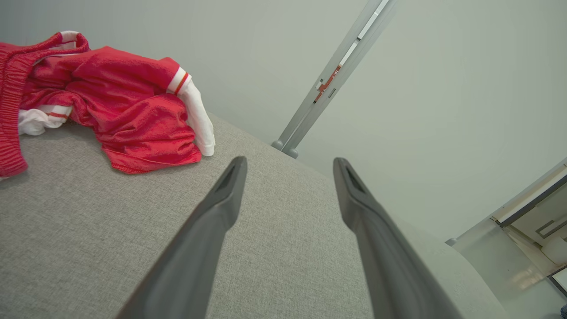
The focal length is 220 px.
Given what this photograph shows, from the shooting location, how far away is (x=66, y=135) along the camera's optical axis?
0.226m

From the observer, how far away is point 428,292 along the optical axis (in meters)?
0.052

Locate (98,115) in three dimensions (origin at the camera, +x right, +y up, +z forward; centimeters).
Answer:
(-18.5, 3.7, 21.1)

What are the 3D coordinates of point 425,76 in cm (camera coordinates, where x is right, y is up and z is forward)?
(45.2, 24.0, 67.3)

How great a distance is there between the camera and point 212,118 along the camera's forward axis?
17.02 inches

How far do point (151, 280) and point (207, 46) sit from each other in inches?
28.49

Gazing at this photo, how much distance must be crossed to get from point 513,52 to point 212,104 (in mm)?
968

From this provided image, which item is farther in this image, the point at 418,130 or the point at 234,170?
the point at 418,130

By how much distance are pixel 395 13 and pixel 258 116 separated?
1.667 ft

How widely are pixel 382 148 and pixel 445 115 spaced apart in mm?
233

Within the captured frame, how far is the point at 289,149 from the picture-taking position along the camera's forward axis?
0.823m

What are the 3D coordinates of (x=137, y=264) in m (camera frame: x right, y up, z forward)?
(-0.121, -0.093, 0.175)

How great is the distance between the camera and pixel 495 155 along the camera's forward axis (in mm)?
798

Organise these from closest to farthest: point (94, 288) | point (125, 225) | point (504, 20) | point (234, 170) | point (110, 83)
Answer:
point (234, 170) < point (94, 288) < point (125, 225) < point (110, 83) < point (504, 20)

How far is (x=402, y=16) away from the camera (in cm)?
59.4

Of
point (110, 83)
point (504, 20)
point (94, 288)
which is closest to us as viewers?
point (94, 288)

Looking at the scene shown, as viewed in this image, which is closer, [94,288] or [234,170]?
[234,170]

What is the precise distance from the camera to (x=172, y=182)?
0.251m

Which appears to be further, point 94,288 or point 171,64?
point 171,64

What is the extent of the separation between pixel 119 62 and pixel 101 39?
2.111ft

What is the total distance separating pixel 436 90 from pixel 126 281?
871 mm

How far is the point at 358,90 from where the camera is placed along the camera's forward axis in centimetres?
70.3

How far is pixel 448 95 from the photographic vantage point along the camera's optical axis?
696 mm
